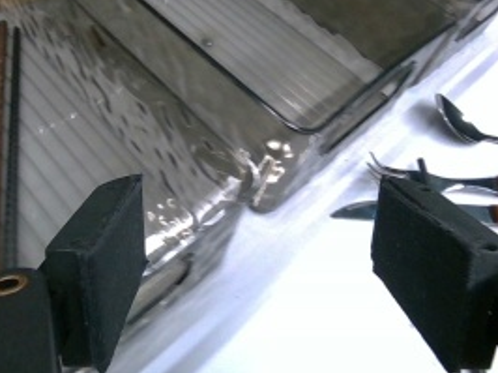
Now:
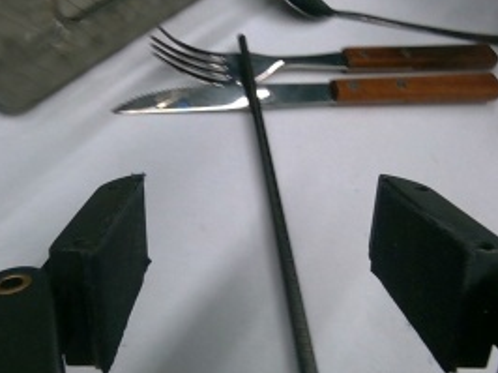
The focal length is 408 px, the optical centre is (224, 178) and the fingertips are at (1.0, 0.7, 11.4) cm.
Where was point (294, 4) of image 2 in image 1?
[455, 129]
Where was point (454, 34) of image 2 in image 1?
out of view
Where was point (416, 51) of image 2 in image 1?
out of view
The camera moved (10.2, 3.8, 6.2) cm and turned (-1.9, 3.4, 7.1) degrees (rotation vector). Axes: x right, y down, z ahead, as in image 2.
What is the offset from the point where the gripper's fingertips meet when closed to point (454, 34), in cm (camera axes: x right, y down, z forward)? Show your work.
In image 1: out of view, so can't triangulate
Depth ≈ 25.7 cm
Right of the camera = (x - centre x) · depth / focal length = (454 - 224) · 25.7 / 408 = 14.5 cm
Down from the camera = (y - centre y) · depth / focal length = (34 - 178) · 25.7 / 408 = -9.1 cm
From the fingertips = (right, down, depth) - fingertips = (14.5, -9.1, 25.7) - (1.0, 0.7, 11.4) = (13.5, -9.8, 14.3) cm
Between the fingers? no
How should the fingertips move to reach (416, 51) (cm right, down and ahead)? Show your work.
In image 1: out of view, so can't triangulate
Depth ≈ 22.7 cm
Right of the camera = (x - centre x) · depth / focal length = (416 - 224) · 22.7 / 408 = 10.7 cm
Down from the camera = (y - centre y) · depth / focal length = (51 - 178) · 22.7 / 408 = -7.1 cm
From the fingertips = (right, down, depth) - fingertips = (10.7, -7.1, 22.7) - (1.0, 0.7, 11.4) = (9.7, -7.8, 11.3) cm
Between the fingers? no
